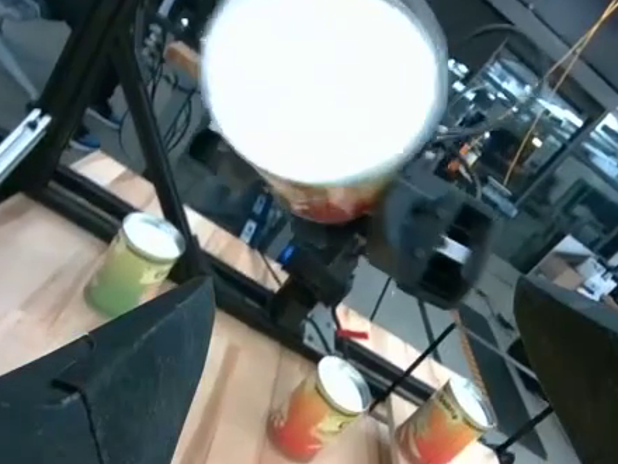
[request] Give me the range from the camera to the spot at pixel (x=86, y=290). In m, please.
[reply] Around 0.496 metres.
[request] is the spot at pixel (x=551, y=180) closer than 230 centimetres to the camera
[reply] No.
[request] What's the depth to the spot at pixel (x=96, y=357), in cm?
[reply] The spot at pixel (x=96, y=357) sits about 7.0 centimetres away.
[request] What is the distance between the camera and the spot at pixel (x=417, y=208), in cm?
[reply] Close to 24.1 centimetres.
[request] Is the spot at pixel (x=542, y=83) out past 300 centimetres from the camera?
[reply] Yes.
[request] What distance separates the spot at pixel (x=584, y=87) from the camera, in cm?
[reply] Roughly 382.4 centimetres.
